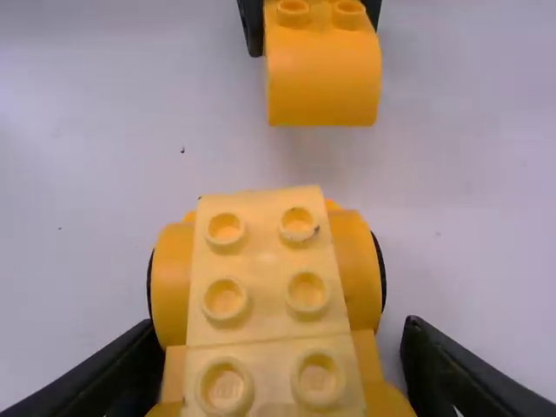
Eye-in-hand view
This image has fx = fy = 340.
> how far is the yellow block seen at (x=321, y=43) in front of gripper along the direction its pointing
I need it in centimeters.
3.3
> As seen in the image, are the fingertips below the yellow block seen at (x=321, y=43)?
yes
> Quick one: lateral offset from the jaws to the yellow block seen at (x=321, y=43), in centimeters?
right: 1.1
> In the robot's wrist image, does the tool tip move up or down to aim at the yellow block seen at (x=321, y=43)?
up
